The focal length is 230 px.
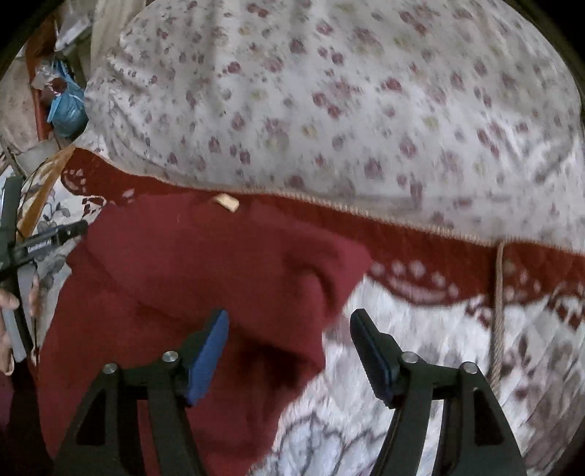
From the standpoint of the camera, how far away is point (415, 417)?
4.4cm

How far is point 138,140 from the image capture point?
38.5cm

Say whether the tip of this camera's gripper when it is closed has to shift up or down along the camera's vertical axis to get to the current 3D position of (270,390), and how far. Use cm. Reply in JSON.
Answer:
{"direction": "down", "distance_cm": 6.2}

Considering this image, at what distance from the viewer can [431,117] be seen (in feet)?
0.750

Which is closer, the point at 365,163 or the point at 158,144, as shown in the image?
the point at 365,163

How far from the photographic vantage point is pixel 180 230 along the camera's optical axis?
277 millimetres

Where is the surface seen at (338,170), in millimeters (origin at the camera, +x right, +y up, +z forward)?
(68, 114, 293)

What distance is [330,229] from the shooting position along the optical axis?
0.302 metres

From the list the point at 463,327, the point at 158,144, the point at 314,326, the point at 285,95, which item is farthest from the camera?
the point at 158,144

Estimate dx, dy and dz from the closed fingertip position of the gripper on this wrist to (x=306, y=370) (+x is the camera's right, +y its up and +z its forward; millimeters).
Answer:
(12, -49, 18)

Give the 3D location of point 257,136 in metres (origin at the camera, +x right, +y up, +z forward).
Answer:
(-0.048, 0.177, 0.309)

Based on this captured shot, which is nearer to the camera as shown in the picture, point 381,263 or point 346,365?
point 346,365

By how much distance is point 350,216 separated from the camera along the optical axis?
12.20 inches

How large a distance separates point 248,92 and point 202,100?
9.4 centimetres

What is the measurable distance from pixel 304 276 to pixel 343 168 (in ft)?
0.588

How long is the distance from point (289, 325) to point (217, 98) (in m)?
0.365

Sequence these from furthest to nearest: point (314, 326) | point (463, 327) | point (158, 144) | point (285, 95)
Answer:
point (158, 144) → point (285, 95) → point (463, 327) → point (314, 326)

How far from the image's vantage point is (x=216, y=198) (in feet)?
1.032

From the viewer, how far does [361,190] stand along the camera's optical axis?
29.4cm

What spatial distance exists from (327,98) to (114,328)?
39.4 cm

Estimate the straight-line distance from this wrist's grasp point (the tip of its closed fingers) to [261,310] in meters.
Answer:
0.059

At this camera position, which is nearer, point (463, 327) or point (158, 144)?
point (463, 327)

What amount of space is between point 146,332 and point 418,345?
266mm

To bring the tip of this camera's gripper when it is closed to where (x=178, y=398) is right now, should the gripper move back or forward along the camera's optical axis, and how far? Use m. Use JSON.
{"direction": "back", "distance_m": 0.074}

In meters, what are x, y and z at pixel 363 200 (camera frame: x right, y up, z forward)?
(0.106, 0.073, 0.302)

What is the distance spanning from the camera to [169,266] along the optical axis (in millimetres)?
232

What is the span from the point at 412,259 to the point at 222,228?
24.8 centimetres
